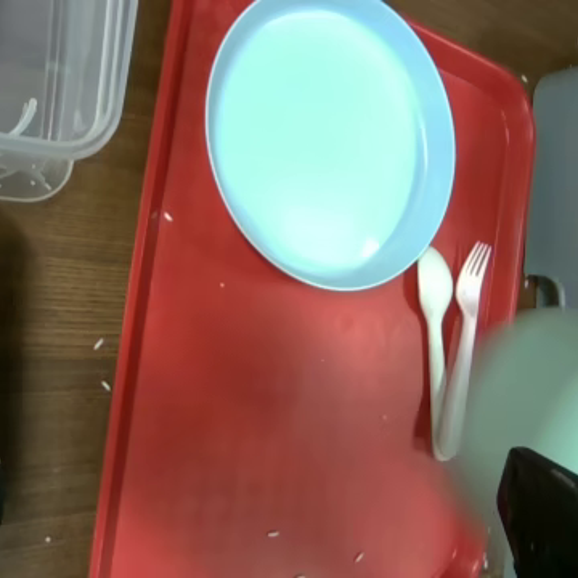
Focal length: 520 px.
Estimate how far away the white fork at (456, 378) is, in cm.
38.5
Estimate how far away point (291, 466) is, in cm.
32.8
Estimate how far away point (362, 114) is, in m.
0.34
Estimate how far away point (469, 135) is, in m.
0.39
